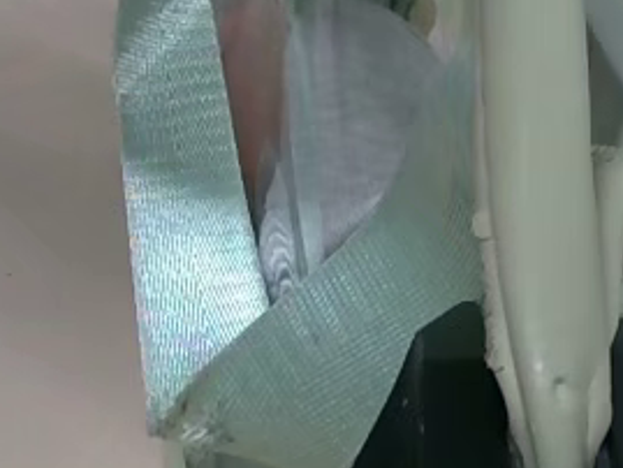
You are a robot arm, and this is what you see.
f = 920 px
camera depth of the spot at pixel column 38, row 427 (m): 0.196
distance from the spot at pixel column 536, row 103 to the spot at pixel column 198, row 140 (m): 0.109
viewer distance to the spot at pixel column 198, row 140 (m): 0.181
the spot at pixel column 15, row 3 vs the spot at pixel column 170, row 72 farther: spot at pixel column 15, row 3
the spot at pixel column 536, row 103 camera depth (m): 0.080
